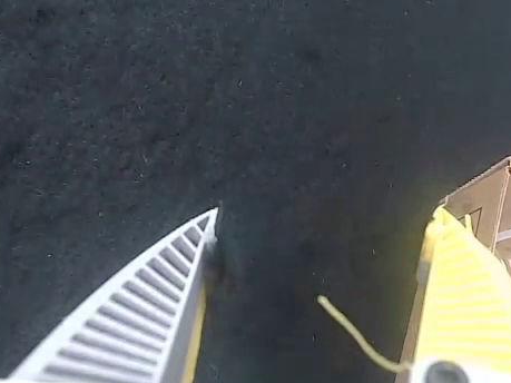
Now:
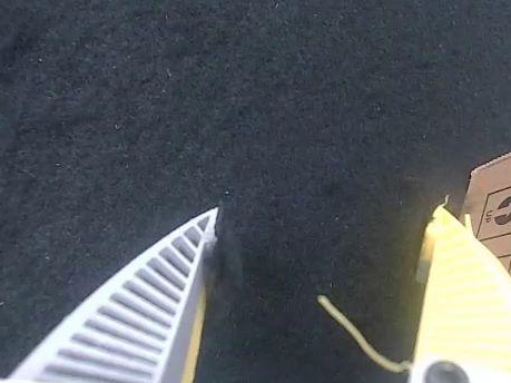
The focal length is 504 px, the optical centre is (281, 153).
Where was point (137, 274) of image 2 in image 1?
on the gripper
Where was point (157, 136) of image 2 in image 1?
[138, 218]
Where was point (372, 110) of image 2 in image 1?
[338, 167]
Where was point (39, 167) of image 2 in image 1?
[32, 261]
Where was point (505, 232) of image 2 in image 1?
hidden
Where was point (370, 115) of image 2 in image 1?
[336, 172]
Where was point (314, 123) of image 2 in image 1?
[284, 186]
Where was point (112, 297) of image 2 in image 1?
on the gripper
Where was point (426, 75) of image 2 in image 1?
[387, 127]
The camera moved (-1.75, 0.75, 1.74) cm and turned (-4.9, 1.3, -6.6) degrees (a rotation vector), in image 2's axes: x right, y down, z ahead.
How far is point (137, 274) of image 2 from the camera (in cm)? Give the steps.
Match in image 1: it moves with the camera, so can't triangulate
Depth by eye ≈ 10.3 cm
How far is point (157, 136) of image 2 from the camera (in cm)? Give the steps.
Match in image 1: (138, 218)
Lens distortion: small
Without the rotation = (138, 218) rotated by (4.9, -1.3, 6.6) degrees = (122, 157)
Shift in x = 122 - 157 = -35 px
Pixels from centre = 122 - 281 = -159 px
Depth = (focal length × move right - pixels from centre × move ahead) / shift = (504 × (-1.75) - (-159) × 1.74) / (-35) = (-882 - (-276.66)) / (-35) = -605.34 / (-35) = 17.3 cm
